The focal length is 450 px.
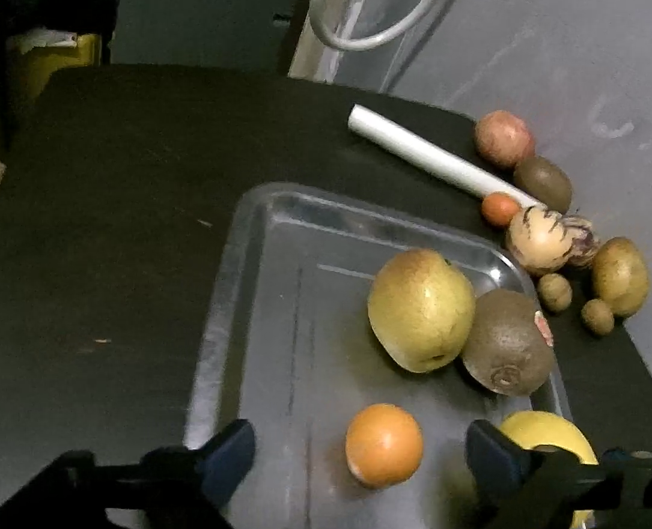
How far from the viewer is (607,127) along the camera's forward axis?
1.141 feet

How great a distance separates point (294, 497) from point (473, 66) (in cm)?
54.5

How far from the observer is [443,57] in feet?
1.892

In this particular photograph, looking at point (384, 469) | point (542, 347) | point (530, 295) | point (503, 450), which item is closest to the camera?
point (503, 450)

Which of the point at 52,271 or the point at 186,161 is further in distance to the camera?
the point at 186,161

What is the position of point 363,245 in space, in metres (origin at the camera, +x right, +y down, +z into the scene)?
(0.023, -0.012, 0.281)

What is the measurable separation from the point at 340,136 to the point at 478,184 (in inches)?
4.86

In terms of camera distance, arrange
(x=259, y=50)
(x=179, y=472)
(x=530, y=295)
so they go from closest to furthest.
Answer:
(x=179, y=472) < (x=530, y=295) < (x=259, y=50)

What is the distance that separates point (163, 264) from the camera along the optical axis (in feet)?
0.739

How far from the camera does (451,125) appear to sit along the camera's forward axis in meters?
0.472

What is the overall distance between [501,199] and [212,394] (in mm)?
272

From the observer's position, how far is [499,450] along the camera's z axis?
0.115 meters

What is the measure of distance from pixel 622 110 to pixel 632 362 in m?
0.231

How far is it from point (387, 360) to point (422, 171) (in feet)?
0.666

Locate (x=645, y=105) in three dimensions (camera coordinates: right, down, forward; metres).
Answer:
(0.279, -0.155, 0.305)

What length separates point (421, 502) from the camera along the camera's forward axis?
17.6 centimetres

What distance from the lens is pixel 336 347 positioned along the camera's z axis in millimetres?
222

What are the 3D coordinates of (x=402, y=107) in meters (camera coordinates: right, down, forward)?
(0.081, -0.174, 0.461)

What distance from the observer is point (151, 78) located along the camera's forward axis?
35.1 centimetres

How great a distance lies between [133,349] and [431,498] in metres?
0.153

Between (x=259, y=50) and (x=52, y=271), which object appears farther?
(x=259, y=50)

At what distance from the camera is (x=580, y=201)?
381 mm

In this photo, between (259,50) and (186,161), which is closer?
(186,161)
